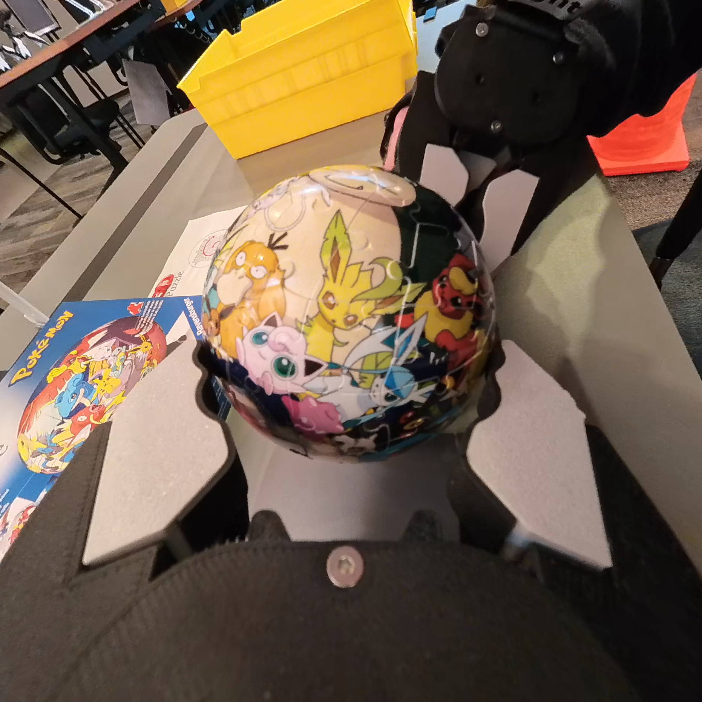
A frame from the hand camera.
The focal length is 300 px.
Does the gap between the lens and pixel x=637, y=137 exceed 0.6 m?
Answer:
yes
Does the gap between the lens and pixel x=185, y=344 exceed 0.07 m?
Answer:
yes
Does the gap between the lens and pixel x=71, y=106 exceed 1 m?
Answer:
yes
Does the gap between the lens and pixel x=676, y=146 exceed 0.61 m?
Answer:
yes
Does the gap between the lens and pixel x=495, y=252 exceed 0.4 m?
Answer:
no
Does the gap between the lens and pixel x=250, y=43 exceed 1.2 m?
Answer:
no
